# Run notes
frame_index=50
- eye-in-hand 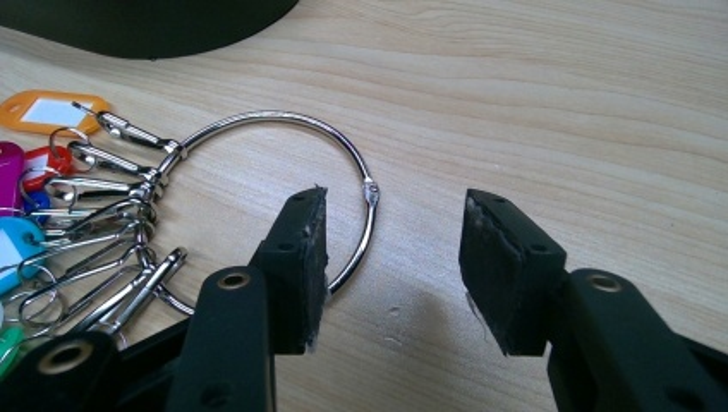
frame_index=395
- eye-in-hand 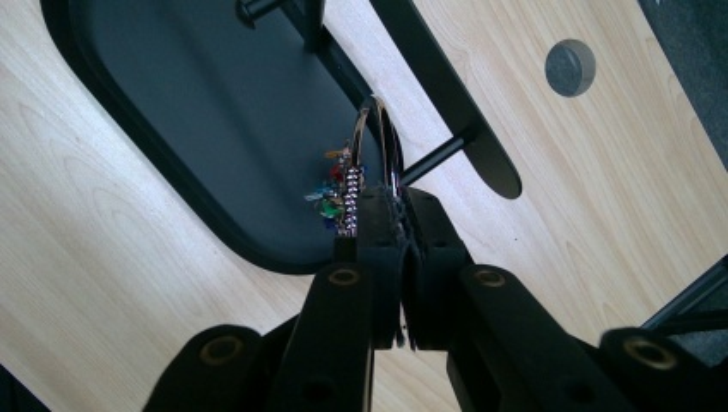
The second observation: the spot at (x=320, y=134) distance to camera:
29.9 centimeters
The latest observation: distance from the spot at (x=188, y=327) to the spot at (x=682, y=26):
149.6 centimeters
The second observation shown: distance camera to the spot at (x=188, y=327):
30.2 centimeters
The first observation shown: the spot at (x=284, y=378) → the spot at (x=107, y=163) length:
10.7 centimeters
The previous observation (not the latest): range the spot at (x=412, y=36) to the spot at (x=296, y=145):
9.0 centimeters
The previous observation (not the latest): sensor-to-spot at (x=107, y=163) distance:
14.4 centimeters
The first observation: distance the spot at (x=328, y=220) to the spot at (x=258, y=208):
2.7 centimeters
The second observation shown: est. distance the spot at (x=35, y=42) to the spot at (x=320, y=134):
21.1 centimeters
